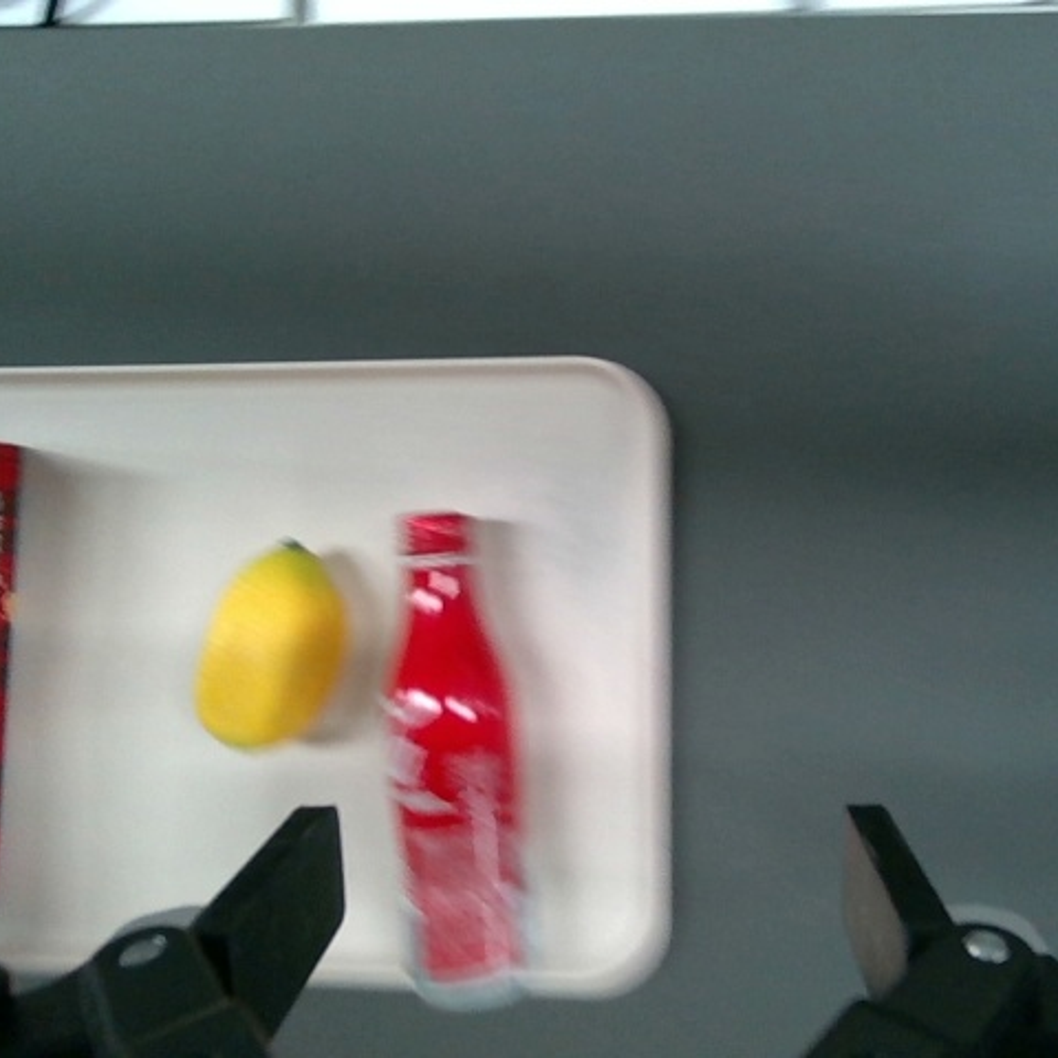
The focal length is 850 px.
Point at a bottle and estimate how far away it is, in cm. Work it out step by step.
Position in the image: (446, 693)
Edge pixels: (391, 765), (514, 757)
Apparent size = √((514 - 391)² + (765 - 757)²) = 123 px
Real size ≈ 4.8 cm
Depth = focal length × real size / apparent size = 850 × 4.8 / 123 = 33.2 cm
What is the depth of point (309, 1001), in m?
0.378
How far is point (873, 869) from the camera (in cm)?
11.5
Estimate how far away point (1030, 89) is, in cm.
37.6
